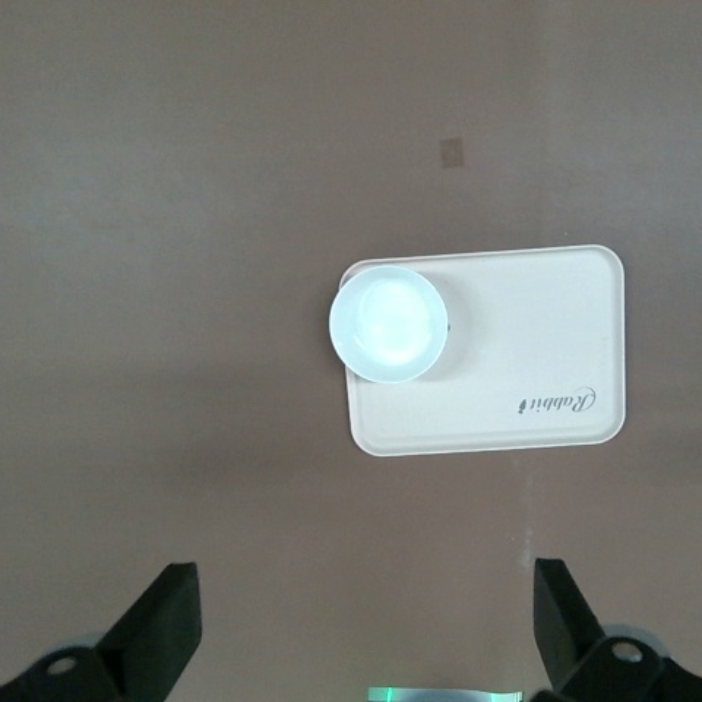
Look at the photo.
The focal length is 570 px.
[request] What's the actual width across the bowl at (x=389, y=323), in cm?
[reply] 12.1 centimeters
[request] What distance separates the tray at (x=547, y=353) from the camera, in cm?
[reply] 62.6 centimeters
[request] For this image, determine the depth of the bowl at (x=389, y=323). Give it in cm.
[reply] 60.7 centimeters
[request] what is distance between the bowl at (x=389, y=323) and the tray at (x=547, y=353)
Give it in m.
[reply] 0.178 meters
